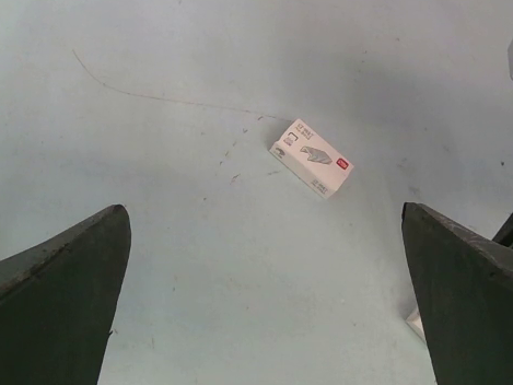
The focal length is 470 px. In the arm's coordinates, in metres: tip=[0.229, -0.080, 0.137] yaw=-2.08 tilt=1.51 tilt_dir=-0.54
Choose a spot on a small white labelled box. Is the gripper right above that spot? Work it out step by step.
Small white labelled box: at (301, 148)
Spot straight below the gripper: (175, 329)
Error right in the picture: about 0.071 m
Error up in the picture: about 0.127 m
Picture right, in the arm's axes = (cos(yaw), sin(yaw)) = (cos(-2.08), sin(-2.08)) = (-0.487, -0.873)
Picture up, in the arm's axes = (-sin(yaw), cos(yaw)) = (0.873, -0.487)
Move = error right * picture right + error up * picture up = 0.071 * (-0.487, -0.873) + 0.127 * (0.873, -0.487) = (0.076, -0.124) m
Goal = tip + move = (0.229, -0.080) + (0.076, -0.124) = (0.305, -0.204) m
Distance to move = sqrt(0.076^2 + (-0.124)^2) = 0.145 m
Lined up (within 0.02 m)? 0.145 >= 0.02, so no
